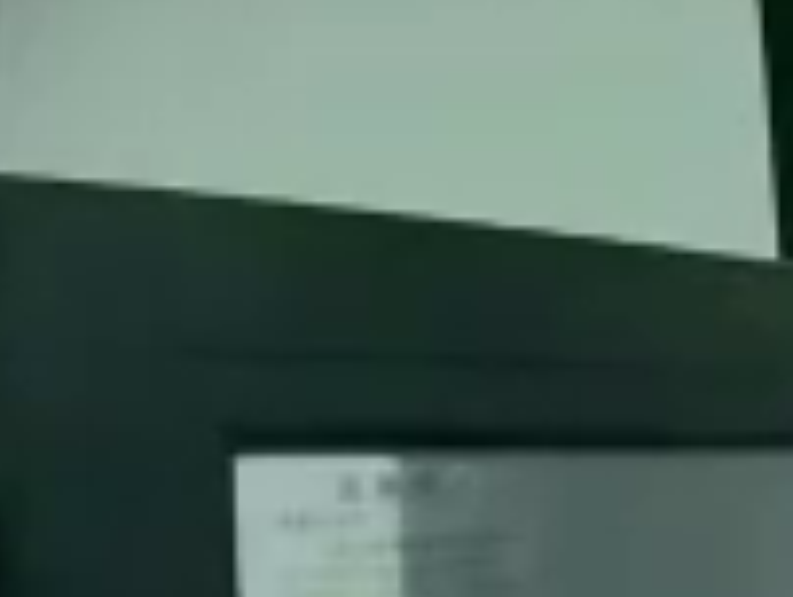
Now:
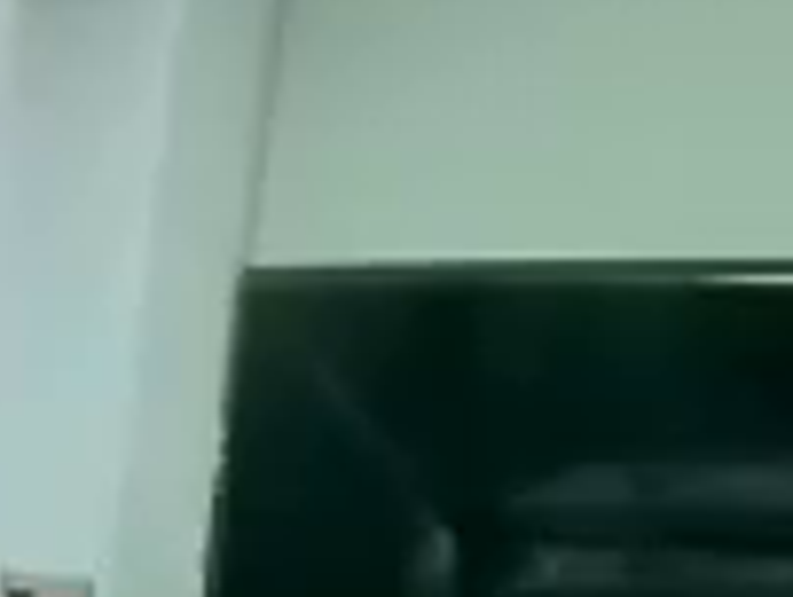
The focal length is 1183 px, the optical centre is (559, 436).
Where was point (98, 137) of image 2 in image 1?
out of view
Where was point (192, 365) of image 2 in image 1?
out of view
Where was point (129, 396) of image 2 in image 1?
out of view
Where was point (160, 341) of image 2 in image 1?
out of view
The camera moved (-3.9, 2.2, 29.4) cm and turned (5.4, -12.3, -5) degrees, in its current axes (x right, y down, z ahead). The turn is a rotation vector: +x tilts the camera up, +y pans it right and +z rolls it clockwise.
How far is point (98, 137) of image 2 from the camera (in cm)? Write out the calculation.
Match in image 1: out of view, so can't triangulate
Depth ≈ 235.1 cm
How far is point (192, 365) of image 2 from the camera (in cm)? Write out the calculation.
Match in image 1: out of view, so can't triangulate
Depth ≈ 212.9 cm
